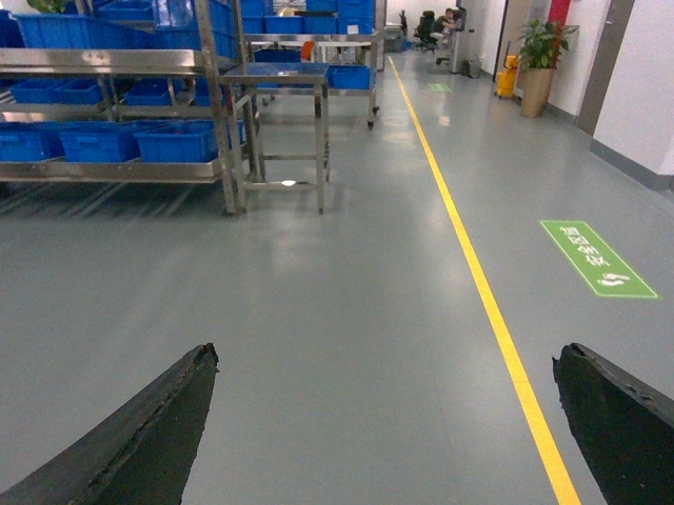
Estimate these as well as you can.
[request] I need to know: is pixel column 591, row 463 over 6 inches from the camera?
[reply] no
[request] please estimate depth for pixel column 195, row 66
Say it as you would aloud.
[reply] eighty inches
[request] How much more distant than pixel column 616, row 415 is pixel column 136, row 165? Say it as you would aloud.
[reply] eighty-seven inches
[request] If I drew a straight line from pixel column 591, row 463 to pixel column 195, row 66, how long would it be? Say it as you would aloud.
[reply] ninety-one inches
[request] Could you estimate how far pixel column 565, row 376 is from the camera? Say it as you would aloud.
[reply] four inches
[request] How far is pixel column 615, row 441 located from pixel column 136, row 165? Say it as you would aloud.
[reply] one hundred one inches
